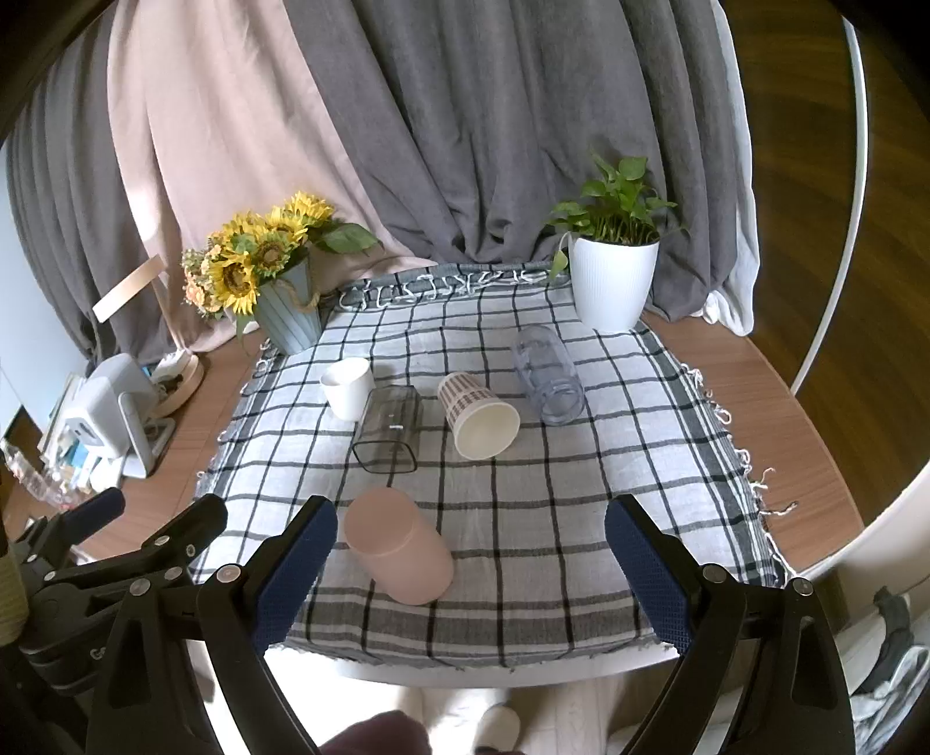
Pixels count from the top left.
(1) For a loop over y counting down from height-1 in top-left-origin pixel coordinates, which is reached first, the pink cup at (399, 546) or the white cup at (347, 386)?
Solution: the pink cup
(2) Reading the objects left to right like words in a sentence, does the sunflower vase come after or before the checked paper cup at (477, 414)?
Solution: before
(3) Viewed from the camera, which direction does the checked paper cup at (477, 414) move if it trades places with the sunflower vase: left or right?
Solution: left
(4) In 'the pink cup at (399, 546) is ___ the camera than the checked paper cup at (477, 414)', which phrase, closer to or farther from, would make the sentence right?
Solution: closer to
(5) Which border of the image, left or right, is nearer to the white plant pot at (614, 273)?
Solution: right
